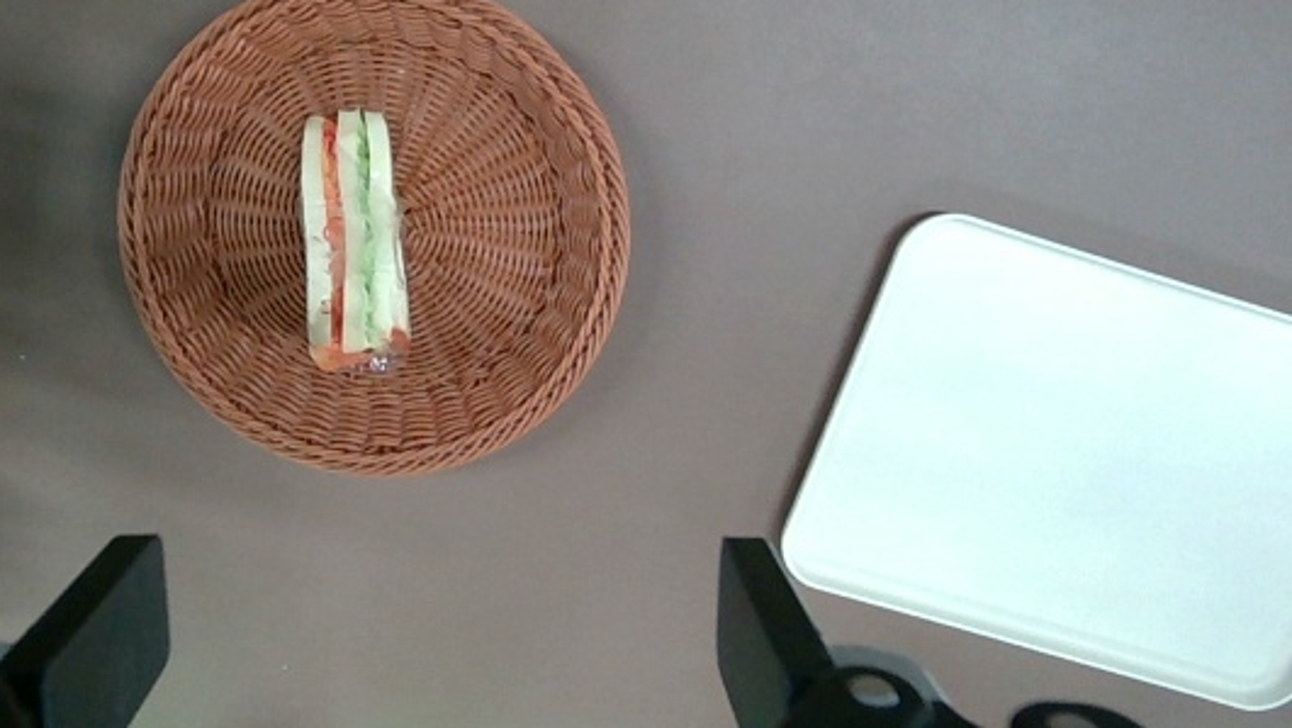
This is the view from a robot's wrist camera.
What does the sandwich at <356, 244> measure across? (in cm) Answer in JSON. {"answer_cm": 5.1}
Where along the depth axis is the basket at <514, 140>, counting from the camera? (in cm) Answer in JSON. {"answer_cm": 56.6}
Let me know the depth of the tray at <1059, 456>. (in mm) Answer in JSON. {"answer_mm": 614}
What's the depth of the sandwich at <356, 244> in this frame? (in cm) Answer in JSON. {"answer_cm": 50.7}
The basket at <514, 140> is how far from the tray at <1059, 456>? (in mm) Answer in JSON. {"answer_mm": 412}
